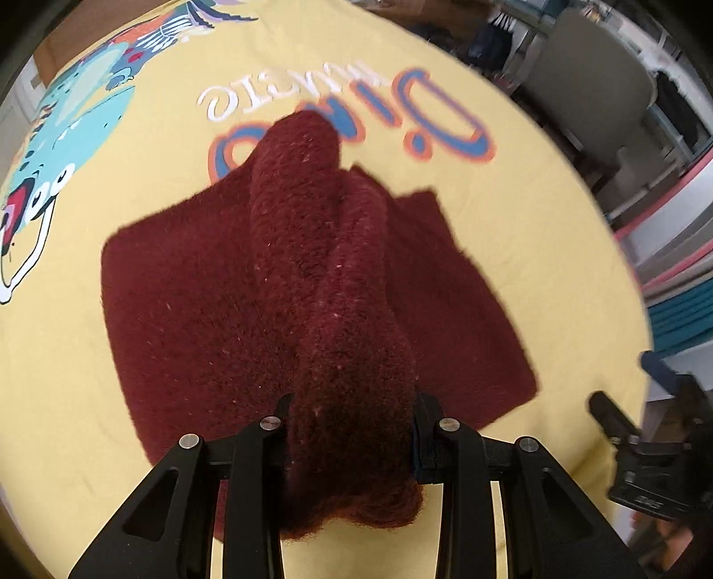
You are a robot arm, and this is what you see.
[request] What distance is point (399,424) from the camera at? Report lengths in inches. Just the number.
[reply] 3.1
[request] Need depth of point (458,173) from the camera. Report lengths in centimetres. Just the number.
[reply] 24.8
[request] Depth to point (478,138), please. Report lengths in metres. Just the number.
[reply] 0.280
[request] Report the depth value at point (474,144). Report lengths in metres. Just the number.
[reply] 0.273
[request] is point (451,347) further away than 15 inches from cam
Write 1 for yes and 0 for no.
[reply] 0
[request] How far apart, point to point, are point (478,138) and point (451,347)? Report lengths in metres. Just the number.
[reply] 0.271
